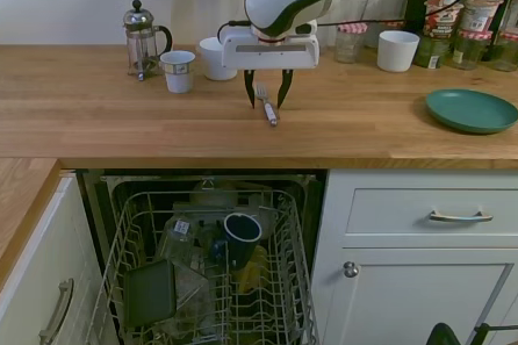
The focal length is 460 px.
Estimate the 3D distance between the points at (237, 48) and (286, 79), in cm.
12.7
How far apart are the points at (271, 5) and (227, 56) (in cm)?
22.9
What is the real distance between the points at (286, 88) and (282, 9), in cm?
29.1
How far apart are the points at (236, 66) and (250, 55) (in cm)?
3.8
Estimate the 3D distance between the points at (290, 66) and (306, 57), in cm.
3.5
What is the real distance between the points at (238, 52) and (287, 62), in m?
0.102
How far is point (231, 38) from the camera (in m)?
0.904
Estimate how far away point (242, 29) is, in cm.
90.6
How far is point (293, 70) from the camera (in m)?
0.959
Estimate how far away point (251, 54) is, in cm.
92.7
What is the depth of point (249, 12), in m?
0.747
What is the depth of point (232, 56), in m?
0.930
